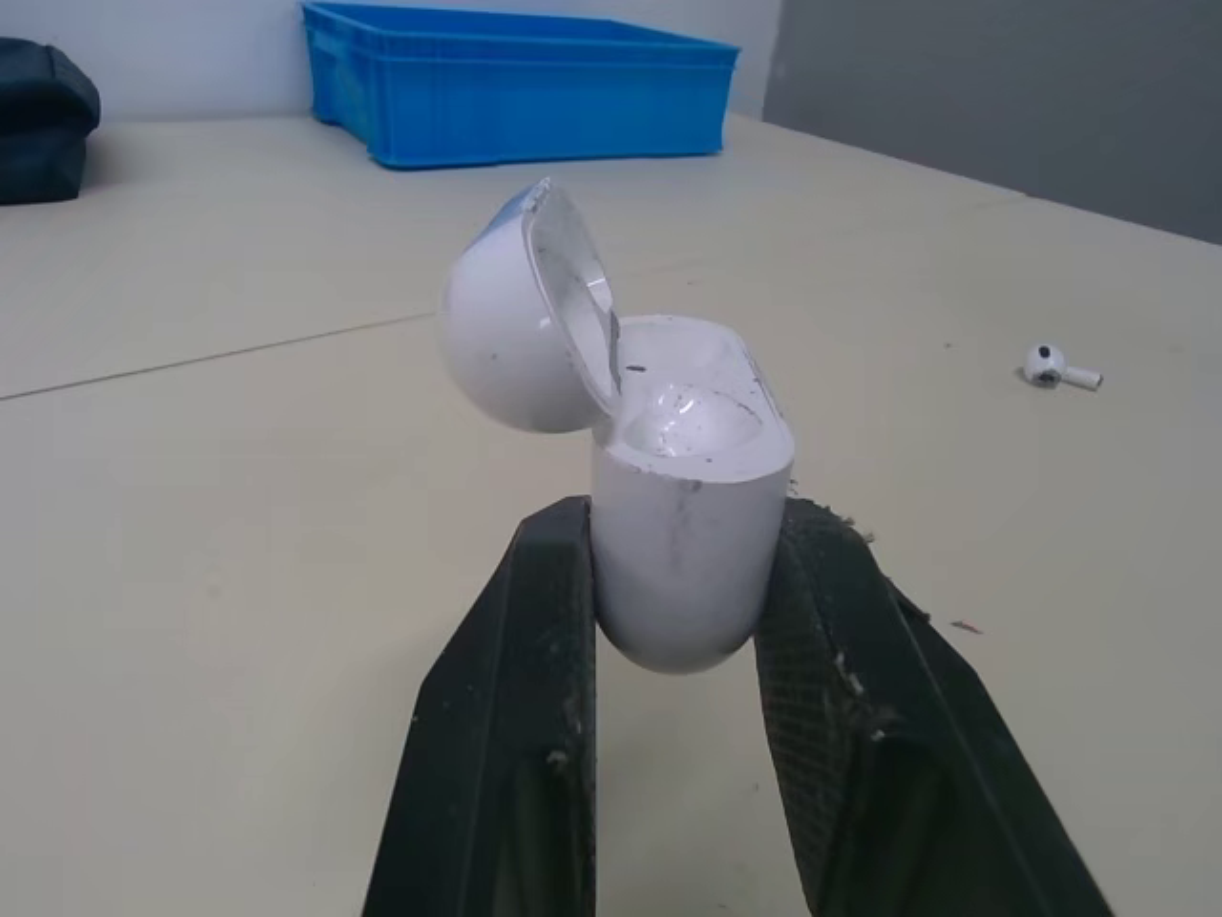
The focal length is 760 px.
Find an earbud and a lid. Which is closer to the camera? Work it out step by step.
Earbud: at (1045, 371), depth ≈ 30.0 cm
Lid: at (527, 316), depth ≈ 6.8 cm
Comparison: 6.8 < 30.0
Answer: lid
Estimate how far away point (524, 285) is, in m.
0.068
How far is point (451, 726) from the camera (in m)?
0.061
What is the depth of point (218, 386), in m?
0.248
